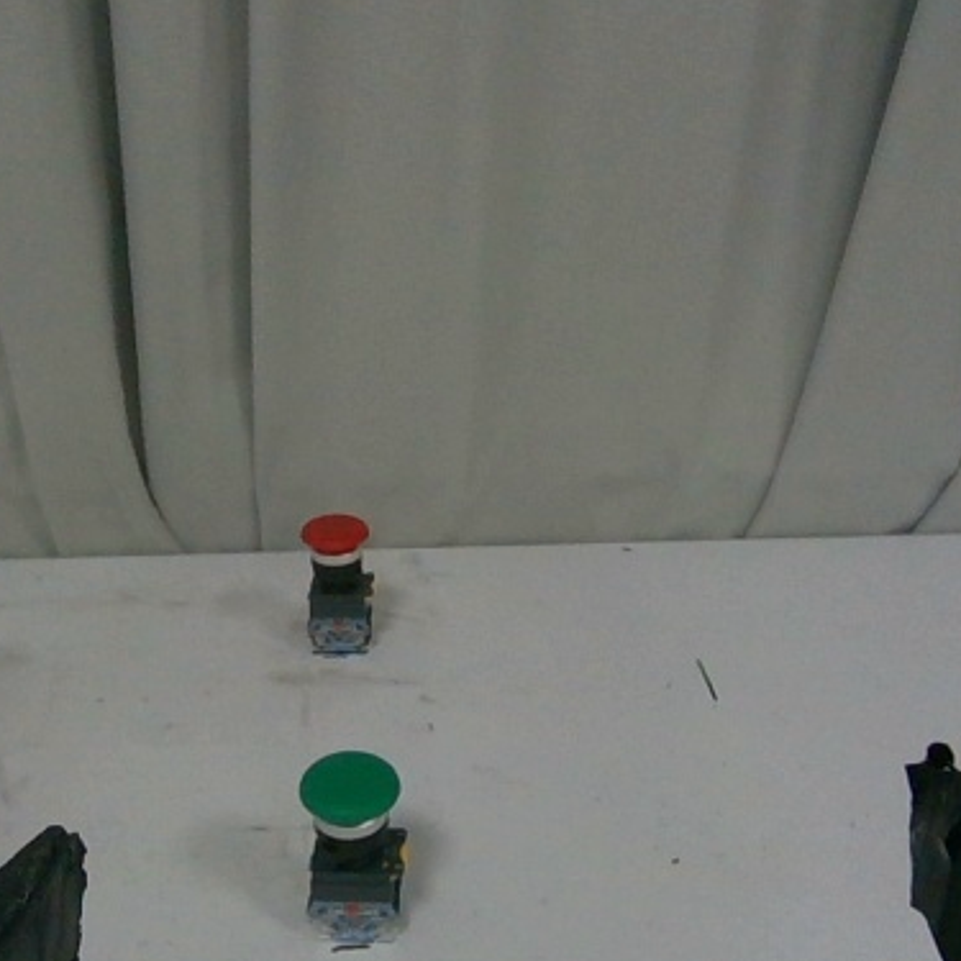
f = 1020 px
Where does the green switch at (352, 849) sit laterally compared with the fingertips (centimeters)?
Answer:
Left 1.7 centimetres
How far ahead of your fingertips is the green switch at (352, 849), counting only the way the gripper faces (centimeters)?
Answer:
21.0 centimetres
How much up or down, in gripper terms, separates the jaws' aim from the green switch at (352, 849) (centimeters)?
Answer:
Down 20.3 centimetres
